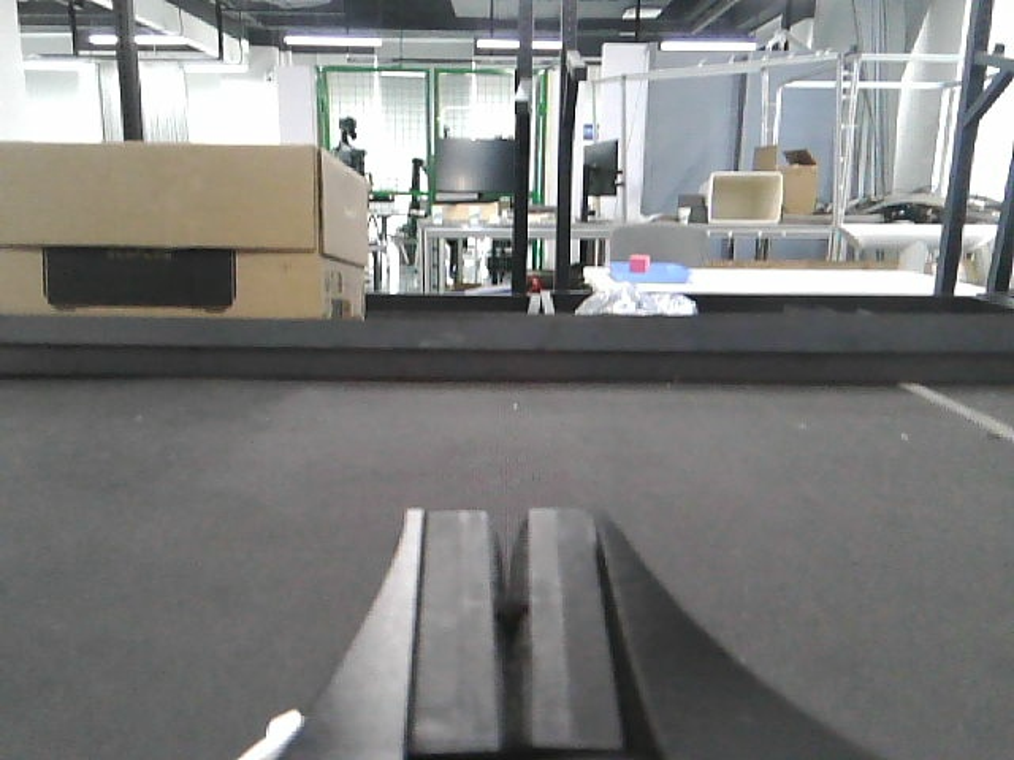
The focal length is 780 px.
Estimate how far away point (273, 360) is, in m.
0.980
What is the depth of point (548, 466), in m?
0.693
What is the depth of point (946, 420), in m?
0.818
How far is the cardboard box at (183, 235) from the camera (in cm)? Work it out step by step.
True size ≈ 20.9 cm
Endpoints: (182, 314), (185, 144)
Size in pixels = sqrt((185 - 182)^2 + (314 - 144)^2) = 170 px
Depth = focal length * true size / size in pixels = 780 * 20.9 / 170 = 95.9 cm
